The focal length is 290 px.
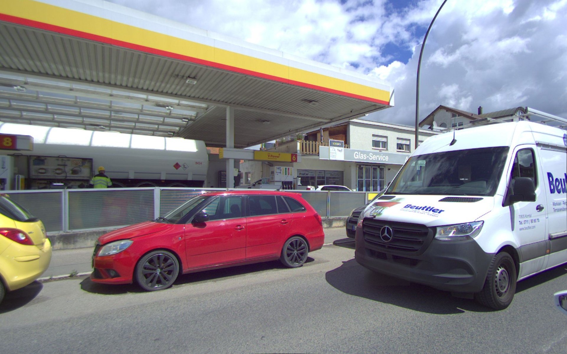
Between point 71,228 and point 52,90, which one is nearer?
point 71,228

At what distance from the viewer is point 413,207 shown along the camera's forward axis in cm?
419

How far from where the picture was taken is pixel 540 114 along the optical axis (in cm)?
497

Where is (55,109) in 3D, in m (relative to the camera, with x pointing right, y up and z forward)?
(-12.34, 3.58, 15.57)

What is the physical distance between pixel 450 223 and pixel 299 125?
15961 mm

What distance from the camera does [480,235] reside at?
3.66 meters

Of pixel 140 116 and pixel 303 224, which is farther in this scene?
pixel 140 116

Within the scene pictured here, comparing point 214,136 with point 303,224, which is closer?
point 303,224

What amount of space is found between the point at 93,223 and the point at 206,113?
9.84 meters

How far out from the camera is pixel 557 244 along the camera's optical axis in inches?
185

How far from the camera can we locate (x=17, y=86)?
11.4 metres

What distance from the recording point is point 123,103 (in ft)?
50.2

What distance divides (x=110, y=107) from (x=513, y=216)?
55.3 ft

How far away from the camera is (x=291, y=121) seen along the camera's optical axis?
18.1 metres

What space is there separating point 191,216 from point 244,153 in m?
9.37

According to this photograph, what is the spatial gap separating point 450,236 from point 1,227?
555 cm

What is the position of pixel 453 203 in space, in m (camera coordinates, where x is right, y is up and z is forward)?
(2.28, -0.31, 3.95)

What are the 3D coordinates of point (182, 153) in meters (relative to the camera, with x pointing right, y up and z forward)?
(-4.89, 1.17, 13.78)

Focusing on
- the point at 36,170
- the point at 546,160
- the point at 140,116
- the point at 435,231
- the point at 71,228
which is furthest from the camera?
the point at 140,116

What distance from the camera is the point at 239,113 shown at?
15.9 m

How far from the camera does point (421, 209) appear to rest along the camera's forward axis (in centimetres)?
411

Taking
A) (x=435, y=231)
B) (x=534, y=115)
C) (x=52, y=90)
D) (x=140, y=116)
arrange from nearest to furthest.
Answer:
(x=435, y=231), (x=534, y=115), (x=52, y=90), (x=140, y=116)

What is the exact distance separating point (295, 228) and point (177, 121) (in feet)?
51.9
